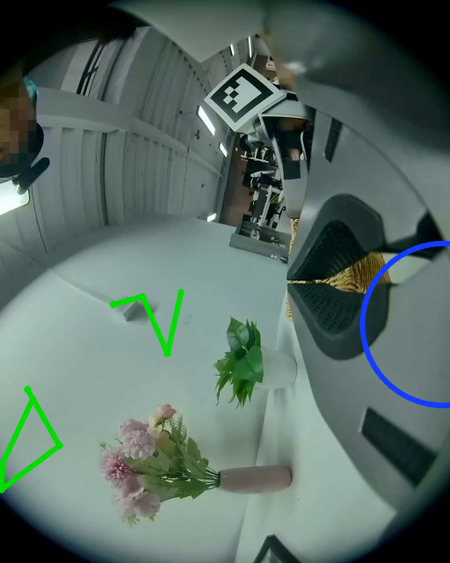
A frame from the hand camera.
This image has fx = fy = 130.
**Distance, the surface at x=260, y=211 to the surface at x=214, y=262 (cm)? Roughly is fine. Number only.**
369

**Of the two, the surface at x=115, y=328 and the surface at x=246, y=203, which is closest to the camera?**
surface at x=115, y=328

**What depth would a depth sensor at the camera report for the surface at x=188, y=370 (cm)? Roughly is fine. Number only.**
38

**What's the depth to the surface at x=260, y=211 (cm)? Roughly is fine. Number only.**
382

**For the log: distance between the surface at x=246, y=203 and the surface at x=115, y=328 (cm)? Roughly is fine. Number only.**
606

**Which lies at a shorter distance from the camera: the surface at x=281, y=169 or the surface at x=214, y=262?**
surface at x=281, y=169

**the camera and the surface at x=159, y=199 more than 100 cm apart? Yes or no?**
Yes

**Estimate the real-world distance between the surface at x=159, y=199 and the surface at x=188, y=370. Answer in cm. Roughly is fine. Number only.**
310

